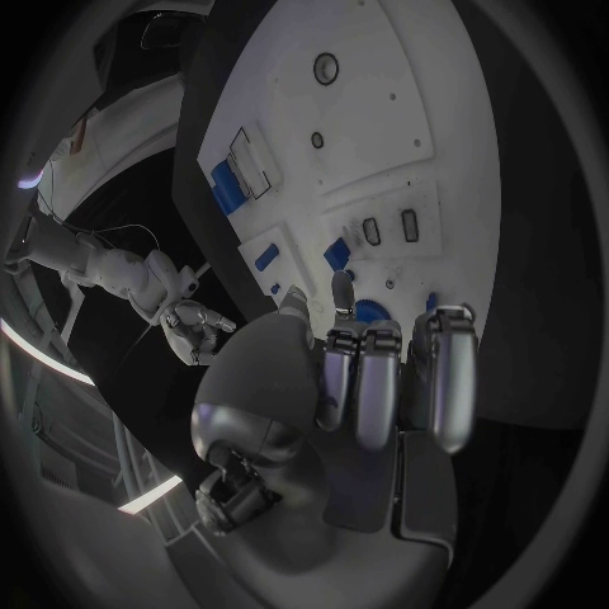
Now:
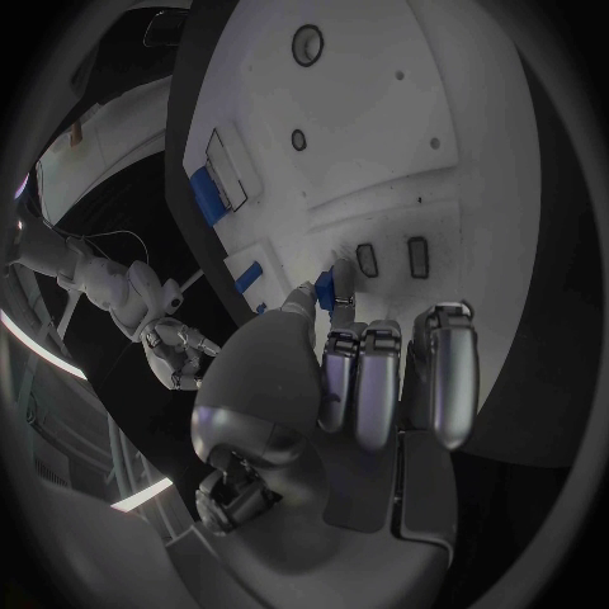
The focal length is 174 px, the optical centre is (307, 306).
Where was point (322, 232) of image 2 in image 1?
[335, 212]
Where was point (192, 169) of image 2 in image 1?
[211, 163]
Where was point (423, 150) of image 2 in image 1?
[409, 148]
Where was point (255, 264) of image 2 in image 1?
[272, 246]
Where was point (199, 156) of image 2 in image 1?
[218, 153]
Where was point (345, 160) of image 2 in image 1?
[354, 156]
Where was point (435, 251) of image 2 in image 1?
[422, 219]
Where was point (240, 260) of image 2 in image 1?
[256, 245]
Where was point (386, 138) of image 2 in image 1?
[383, 141]
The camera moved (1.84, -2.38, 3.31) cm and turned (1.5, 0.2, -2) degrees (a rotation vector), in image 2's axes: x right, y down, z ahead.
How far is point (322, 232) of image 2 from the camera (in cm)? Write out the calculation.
Same point in image 1: (335, 212)
Lens distortion: too large to triangulate
Estimated depth ≈ 13.3 cm
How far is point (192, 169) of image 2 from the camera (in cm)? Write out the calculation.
Same point in image 1: (211, 163)
Lens distortion: too large to triangulate
Estimated depth ≈ 21.8 cm
